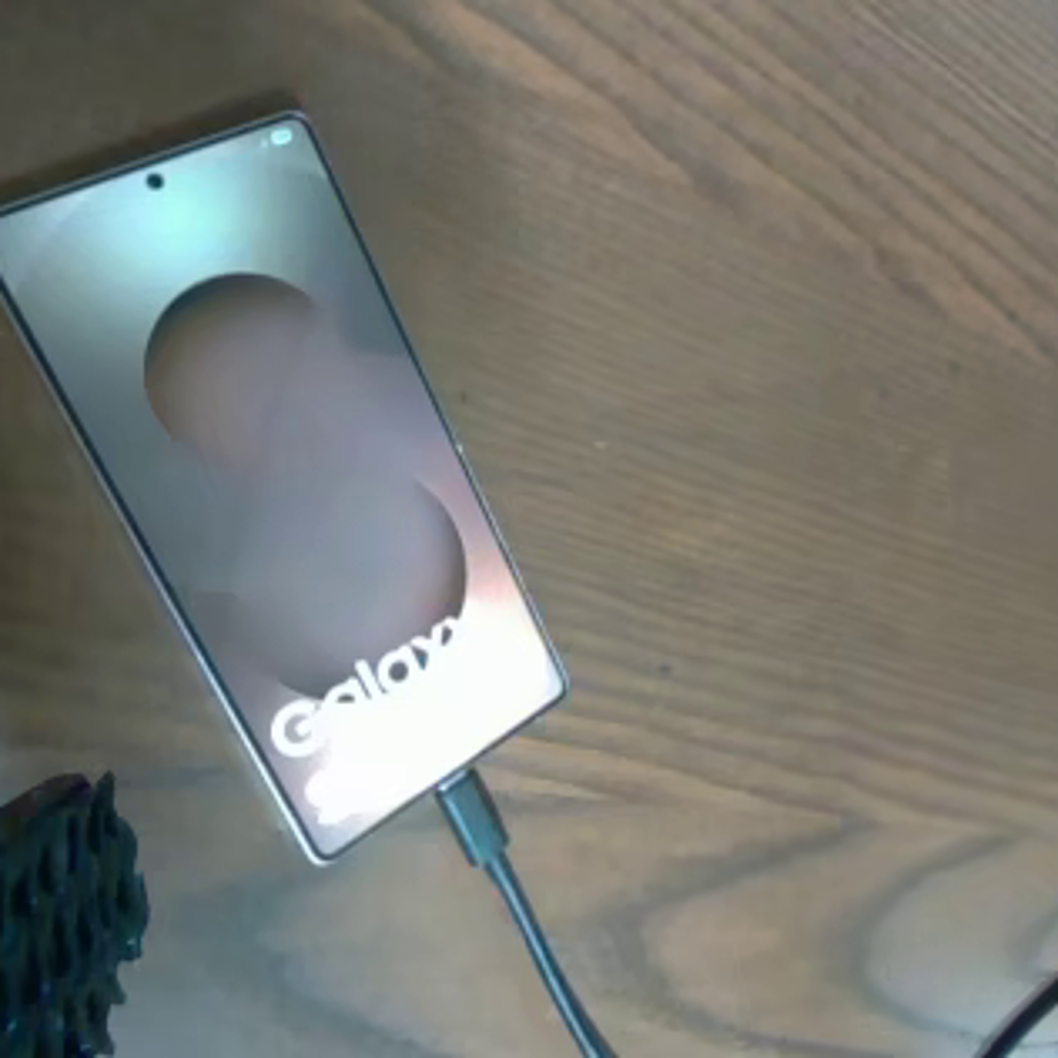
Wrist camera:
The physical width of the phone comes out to 7.6 centimetres.
